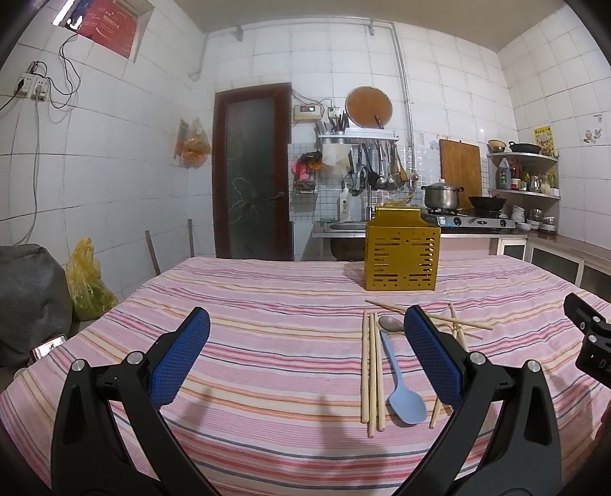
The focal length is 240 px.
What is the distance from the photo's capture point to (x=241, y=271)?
1.842 feet

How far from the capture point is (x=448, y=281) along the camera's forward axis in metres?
0.449

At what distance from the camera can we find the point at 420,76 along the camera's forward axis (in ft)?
4.809

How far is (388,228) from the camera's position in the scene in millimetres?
428

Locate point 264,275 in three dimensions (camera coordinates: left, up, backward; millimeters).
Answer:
(96, -75, -537)

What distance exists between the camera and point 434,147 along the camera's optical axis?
1.583 m

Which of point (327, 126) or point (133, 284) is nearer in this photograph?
point (133, 284)

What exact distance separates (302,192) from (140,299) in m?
1.333

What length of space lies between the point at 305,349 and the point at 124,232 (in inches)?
52.79

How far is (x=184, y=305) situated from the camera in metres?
0.361

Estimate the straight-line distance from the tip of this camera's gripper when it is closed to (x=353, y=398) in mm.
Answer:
134

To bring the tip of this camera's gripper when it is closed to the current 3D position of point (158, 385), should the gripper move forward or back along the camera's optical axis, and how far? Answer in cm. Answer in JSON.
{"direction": "back", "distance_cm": 7.7}

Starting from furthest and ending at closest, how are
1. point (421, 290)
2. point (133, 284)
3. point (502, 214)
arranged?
point (502, 214) > point (133, 284) > point (421, 290)

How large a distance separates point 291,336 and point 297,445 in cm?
16.9

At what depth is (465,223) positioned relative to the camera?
1.184m

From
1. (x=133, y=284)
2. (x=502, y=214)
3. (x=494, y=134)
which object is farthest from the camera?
(x=494, y=134)

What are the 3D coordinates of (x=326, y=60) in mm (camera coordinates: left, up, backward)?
(-174, 1507, -1508)

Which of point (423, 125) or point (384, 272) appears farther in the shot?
point (423, 125)

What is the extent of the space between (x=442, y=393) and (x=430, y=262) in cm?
41.9

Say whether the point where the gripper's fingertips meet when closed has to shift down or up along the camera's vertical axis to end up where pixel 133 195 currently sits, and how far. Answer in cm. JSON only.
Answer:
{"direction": "up", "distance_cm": 32.8}

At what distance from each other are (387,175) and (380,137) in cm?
29.1

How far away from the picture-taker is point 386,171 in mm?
1576

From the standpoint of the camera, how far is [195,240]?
1872 mm

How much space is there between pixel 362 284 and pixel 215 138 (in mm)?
1760

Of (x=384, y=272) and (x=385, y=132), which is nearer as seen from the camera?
(x=384, y=272)

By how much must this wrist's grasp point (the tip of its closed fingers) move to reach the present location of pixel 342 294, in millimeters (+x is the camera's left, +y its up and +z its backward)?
(-70, -61, -300)

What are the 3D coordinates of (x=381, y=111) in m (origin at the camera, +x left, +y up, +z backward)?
(-0.587, 1.014, -1.551)
